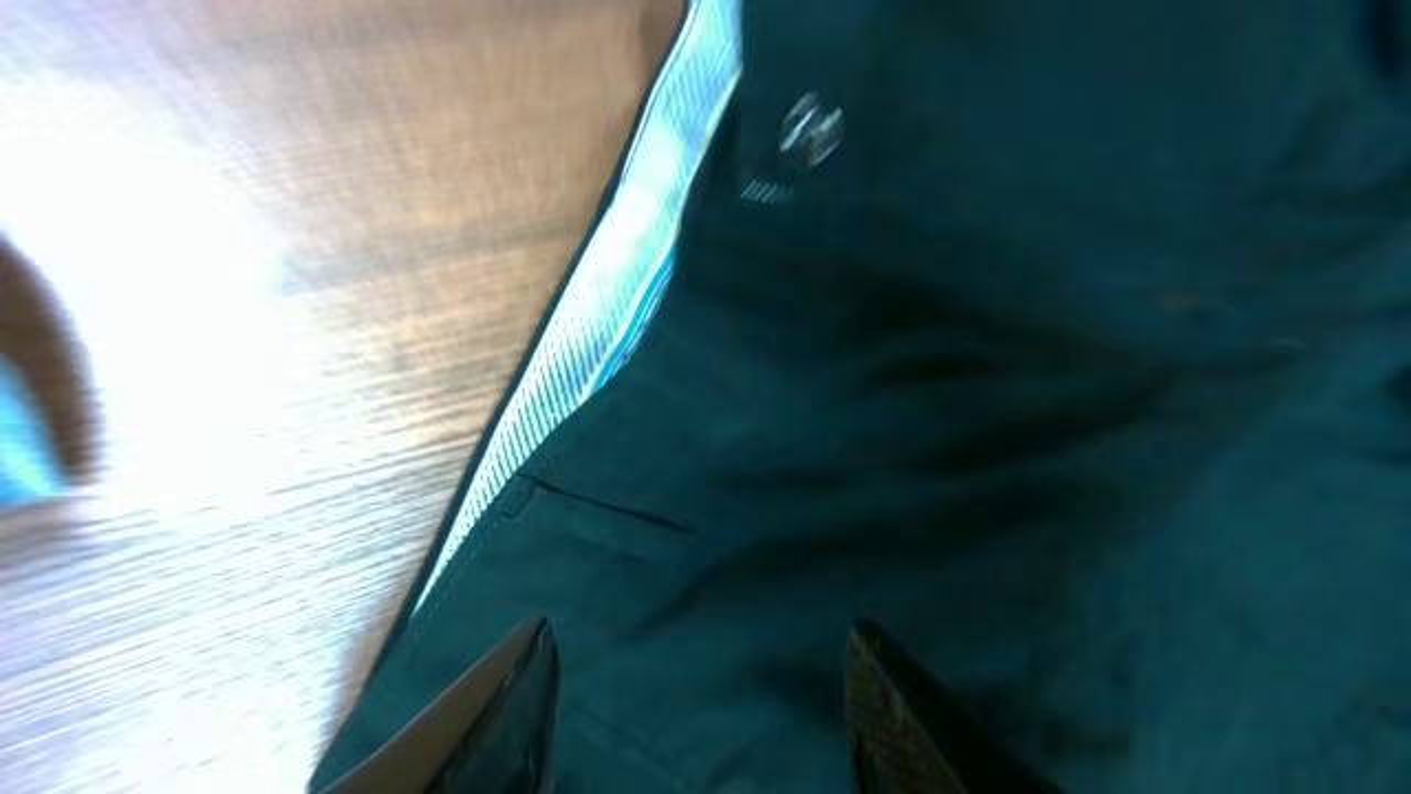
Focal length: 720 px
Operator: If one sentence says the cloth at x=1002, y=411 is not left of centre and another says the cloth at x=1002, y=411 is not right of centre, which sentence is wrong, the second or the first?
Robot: the second
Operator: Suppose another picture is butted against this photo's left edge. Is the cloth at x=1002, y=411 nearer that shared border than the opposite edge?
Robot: no
